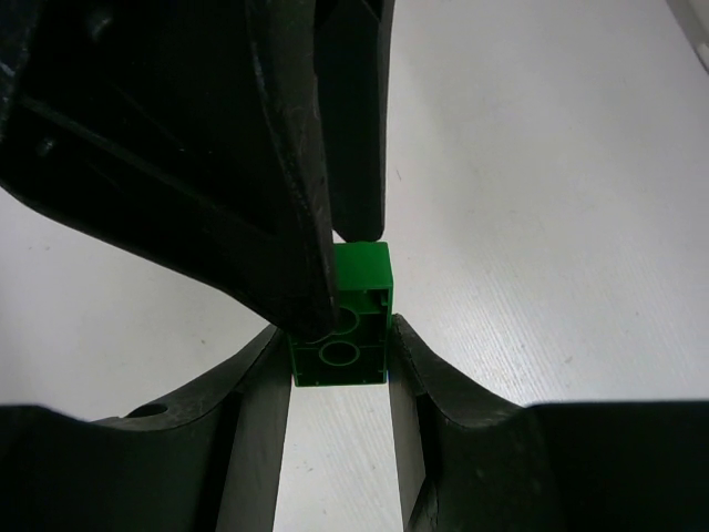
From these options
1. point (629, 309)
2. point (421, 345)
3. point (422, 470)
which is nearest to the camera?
point (422, 470)

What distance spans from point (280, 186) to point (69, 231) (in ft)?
1.250

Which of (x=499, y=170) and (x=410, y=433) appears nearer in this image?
(x=410, y=433)

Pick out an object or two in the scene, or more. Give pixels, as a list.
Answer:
- green lego [341, 316]

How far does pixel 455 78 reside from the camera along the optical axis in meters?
0.374

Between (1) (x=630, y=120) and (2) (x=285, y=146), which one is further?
(1) (x=630, y=120)

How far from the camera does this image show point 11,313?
0.377 m

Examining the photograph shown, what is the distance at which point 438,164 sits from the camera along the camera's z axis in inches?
14.49

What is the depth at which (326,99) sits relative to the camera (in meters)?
0.123

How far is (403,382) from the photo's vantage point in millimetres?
97

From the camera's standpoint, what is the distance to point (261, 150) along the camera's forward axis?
0.258 feet

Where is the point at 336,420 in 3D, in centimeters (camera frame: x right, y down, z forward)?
(-1.7, 12.2, 35.3)

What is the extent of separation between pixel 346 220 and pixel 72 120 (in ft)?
0.284

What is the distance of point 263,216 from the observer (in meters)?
0.089

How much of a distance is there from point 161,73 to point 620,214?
0.378 m

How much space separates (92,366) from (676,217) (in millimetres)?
502

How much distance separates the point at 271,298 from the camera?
0.106 m

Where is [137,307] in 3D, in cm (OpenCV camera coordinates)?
(-18.6, 3.3, 37.1)
